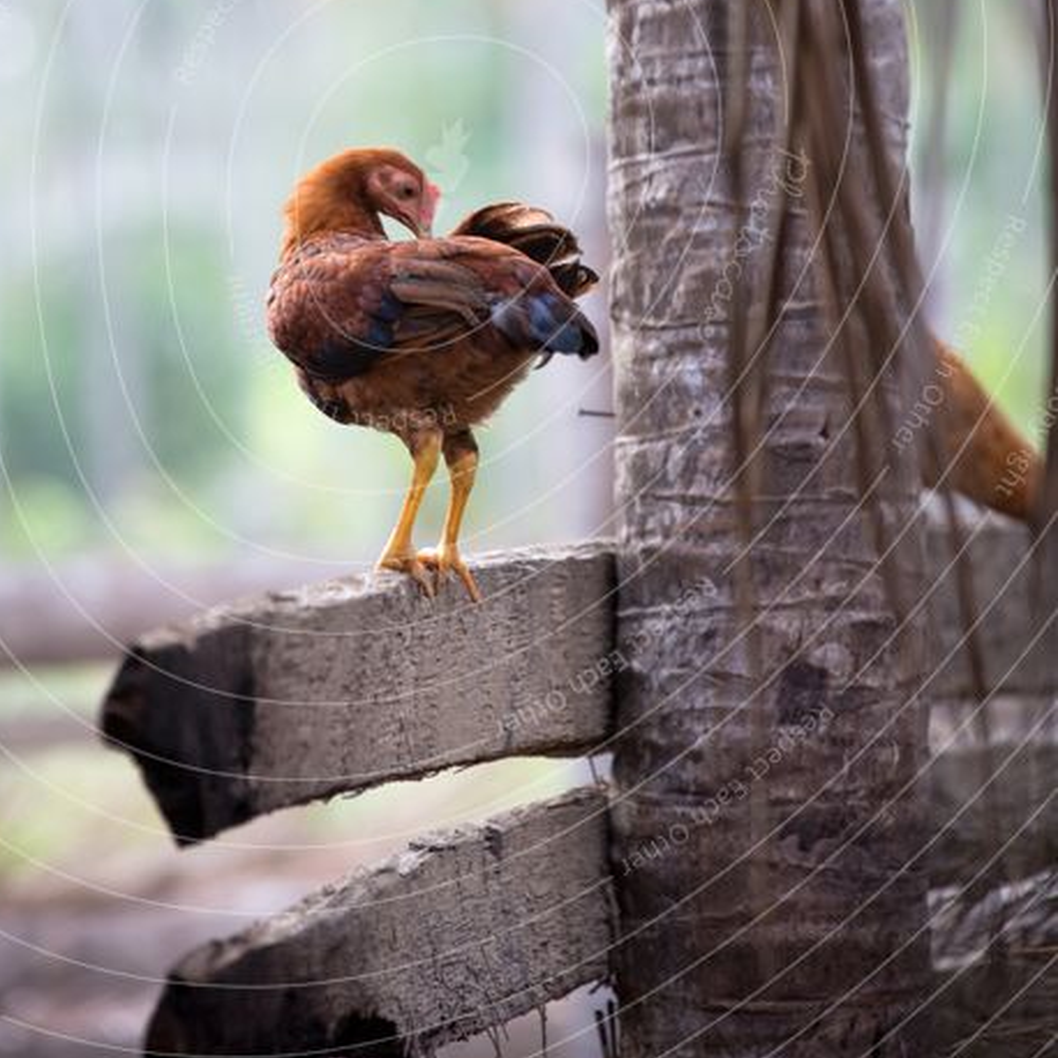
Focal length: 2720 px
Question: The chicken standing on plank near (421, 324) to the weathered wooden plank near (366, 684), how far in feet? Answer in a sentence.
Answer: The vector from the chicken standing on plank near (421, 324) to the weathered wooden plank near (366, 684) has a length of 0.8 ft.

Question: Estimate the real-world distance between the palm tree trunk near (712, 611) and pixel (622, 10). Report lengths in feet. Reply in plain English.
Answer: Straight-line distance, the palm tree trunk near (712, 611) to pixel (622, 10): 1.4 ft.

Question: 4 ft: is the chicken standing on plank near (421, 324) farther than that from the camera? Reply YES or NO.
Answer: YES

